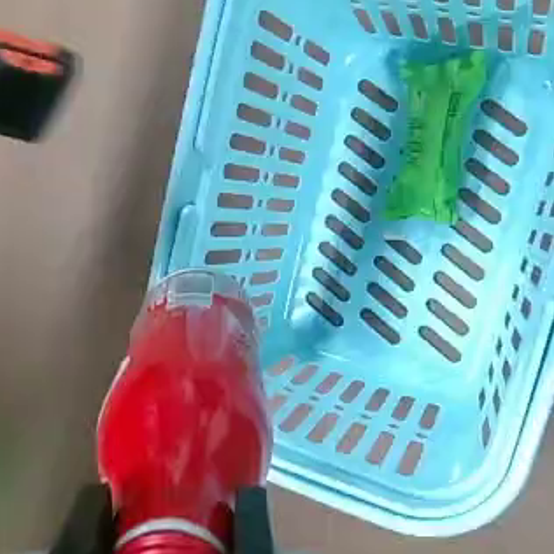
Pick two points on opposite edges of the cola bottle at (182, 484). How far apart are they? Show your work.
Physical span ≈ 3.6 cm
Edges: (105, 484), (258, 485)
Span in pixels = √((258 - 105)² + (485 - 484)²) = 153 px
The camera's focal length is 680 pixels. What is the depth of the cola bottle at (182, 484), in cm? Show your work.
Depth = focal length × physical span / span in pixels = 680 × 3.6 / 153 = 16.0 cm
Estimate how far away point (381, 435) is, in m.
0.445
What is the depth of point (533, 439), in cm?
34.8
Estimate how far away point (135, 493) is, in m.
0.149
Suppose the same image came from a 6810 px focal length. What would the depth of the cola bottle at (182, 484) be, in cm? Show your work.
Depth = focal length × physical span / span in pixels = 6810 × 3.6 / 153 = 160.2 cm
